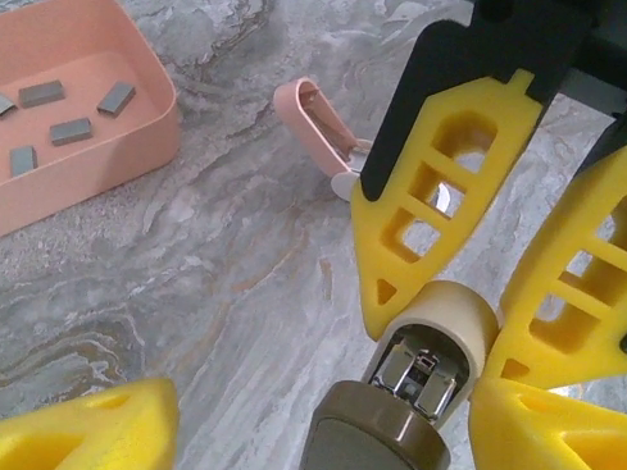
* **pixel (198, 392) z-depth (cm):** 23.5
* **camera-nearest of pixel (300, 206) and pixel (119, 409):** pixel (119, 409)
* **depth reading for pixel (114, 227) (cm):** 27.9
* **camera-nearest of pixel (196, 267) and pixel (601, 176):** pixel (601, 176)
